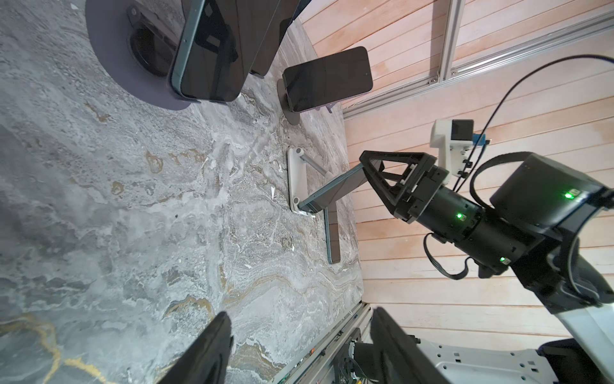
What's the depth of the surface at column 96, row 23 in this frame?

0.153 meters

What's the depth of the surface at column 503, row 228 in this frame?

0.248 meters

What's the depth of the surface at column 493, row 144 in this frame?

0.713 meters

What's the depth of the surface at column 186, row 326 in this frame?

0.177 meters

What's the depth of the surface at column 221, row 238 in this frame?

0.222 meters

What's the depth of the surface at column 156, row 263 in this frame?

0.164 meters

